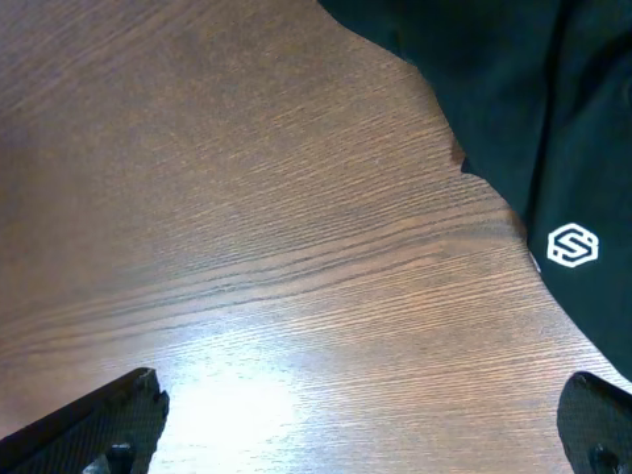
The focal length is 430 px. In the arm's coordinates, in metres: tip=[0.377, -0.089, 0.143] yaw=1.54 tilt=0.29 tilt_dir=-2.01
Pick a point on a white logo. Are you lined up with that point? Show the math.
White logo: at (573, 242)
Spot straight below the gripper: (436, 217)
Error right in the picture: about 0.066 m
Error up in the picture: about -0.001 m
Picture right, in the arm's axes = (cos(yaw), sin(yaw)) = (cos(1.54), sin(1.54)) = (0.031, 1.000)
Picture up, in the arm's axes = (-sin(yaw), cos(yaw)) = (-1.000, 0.031)
Move = error right * picture right + error up * picture up = 0.066 * (0.031, 1.000) + (-0.001) * (-1.000, 0.031) = (0.003, 0.066) m
New position = tip + move = (0.377, -0.089) + (0.003, 0.066) = (0.380, -0.023) m
Distance to move = sqrt(0.003^2 + 0.066^2) = 0.066 m
Lined up (within 0.02 m)? 0.066 >= 0.02, so no
